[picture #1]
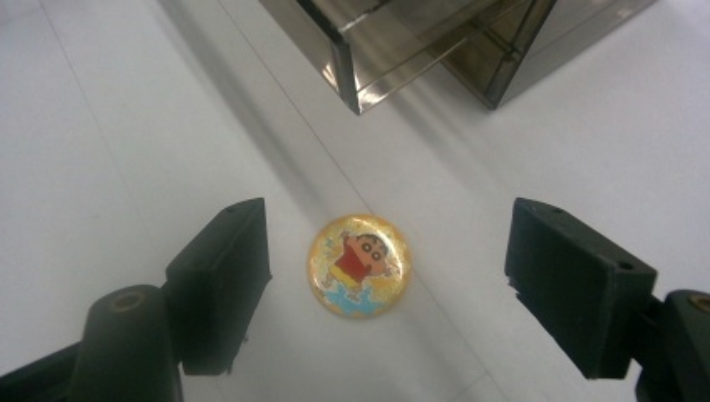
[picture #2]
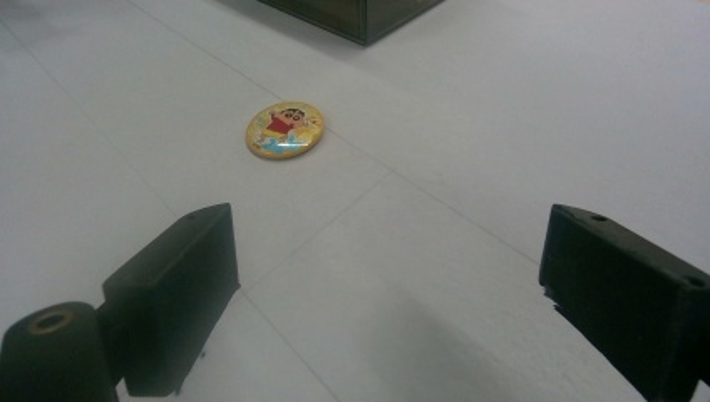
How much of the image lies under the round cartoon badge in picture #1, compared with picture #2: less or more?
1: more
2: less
2
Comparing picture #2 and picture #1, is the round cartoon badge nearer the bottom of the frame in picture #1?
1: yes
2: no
1
